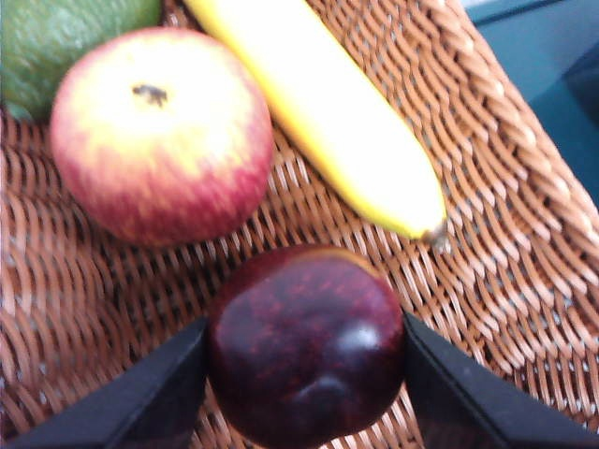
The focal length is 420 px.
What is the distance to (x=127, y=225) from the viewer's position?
12.9 centimetres

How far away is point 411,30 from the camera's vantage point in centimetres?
17.2

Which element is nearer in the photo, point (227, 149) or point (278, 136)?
point (227, 149)

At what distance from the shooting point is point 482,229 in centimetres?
16.3

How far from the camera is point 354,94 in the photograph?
0.159 metres

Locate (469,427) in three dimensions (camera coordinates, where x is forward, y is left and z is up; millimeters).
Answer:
(79, -30, -37)

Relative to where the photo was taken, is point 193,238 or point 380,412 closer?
point 380,412

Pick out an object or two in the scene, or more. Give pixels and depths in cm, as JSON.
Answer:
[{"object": "basket", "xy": [524, 253], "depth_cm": 15.3}, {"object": "banana", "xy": [328, 122], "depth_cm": 15.7}, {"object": "plum", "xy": [308, 343], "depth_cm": 10.0}]

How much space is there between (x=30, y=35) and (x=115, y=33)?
0.093ft

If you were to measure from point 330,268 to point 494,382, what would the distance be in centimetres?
4.6

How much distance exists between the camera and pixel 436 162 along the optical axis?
0.173 m

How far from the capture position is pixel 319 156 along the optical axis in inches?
6.34

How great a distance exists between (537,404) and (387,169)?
0.092m

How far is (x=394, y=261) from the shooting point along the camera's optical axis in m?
0.183

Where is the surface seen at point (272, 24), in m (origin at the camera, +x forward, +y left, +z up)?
(0.160, 0.013, 0.075)

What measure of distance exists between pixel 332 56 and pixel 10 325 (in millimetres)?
141

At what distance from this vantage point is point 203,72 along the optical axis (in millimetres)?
128

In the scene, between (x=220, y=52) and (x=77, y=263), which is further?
(x=77, y=263)
